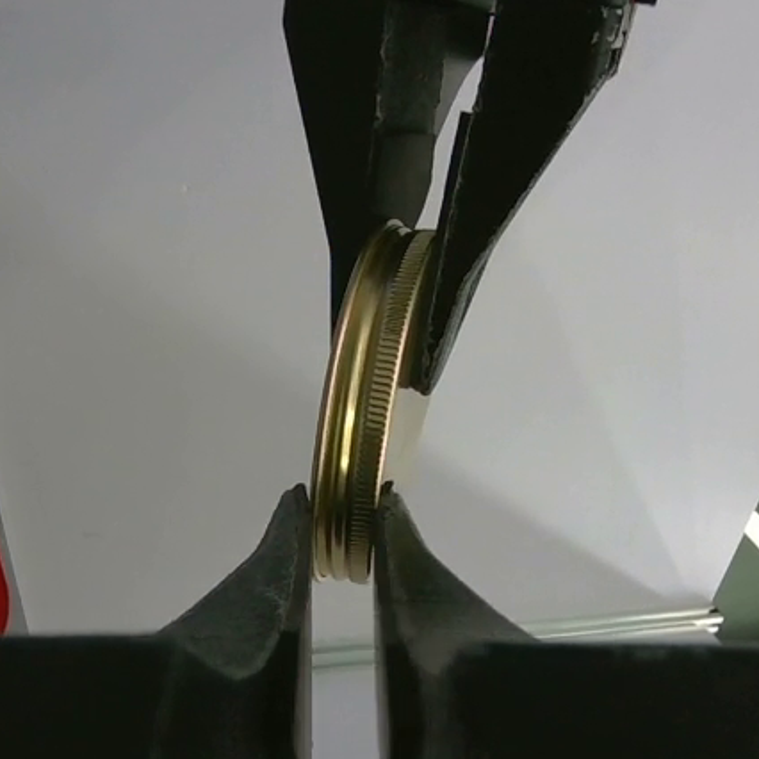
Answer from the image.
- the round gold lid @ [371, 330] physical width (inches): 0.5
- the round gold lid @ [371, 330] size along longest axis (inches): 2.9
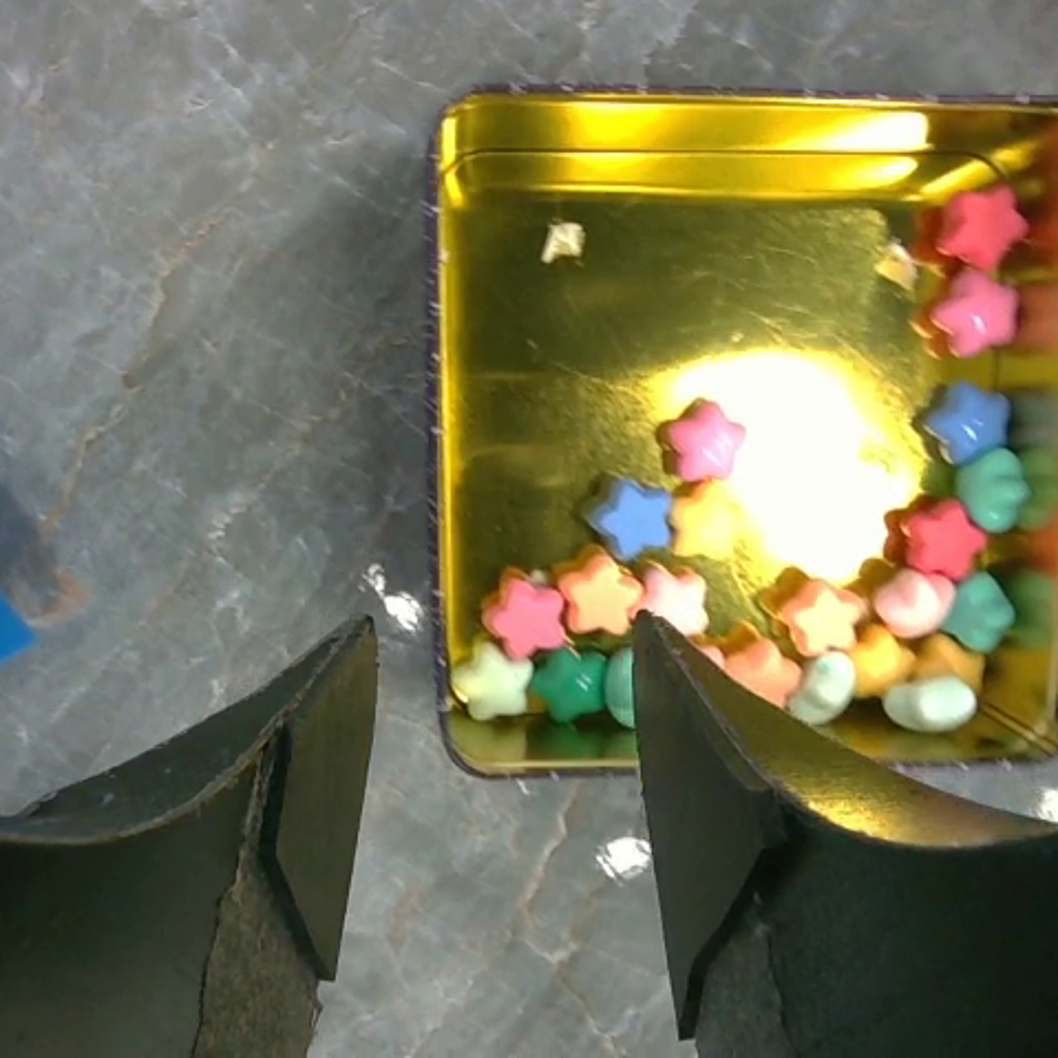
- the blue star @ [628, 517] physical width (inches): 0.9
